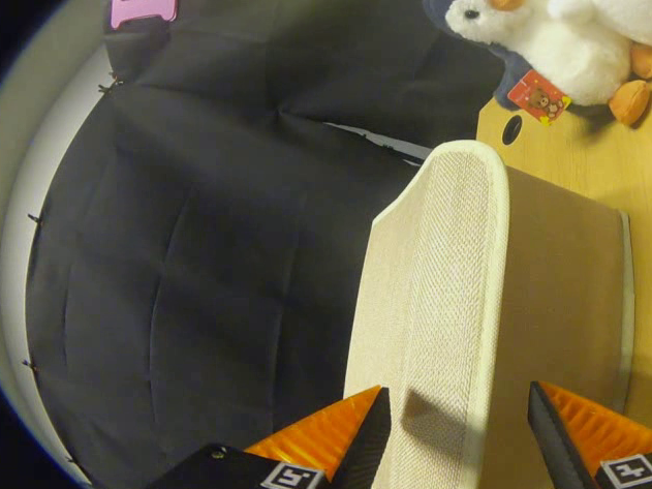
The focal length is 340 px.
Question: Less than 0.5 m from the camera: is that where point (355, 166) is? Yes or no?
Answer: no

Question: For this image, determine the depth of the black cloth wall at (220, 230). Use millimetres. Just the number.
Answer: 893

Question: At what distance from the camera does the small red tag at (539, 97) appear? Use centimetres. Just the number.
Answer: 23

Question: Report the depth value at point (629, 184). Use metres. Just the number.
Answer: 0.20

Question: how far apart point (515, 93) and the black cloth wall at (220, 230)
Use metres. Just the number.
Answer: 0.80

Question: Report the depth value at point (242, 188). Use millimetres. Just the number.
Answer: 918

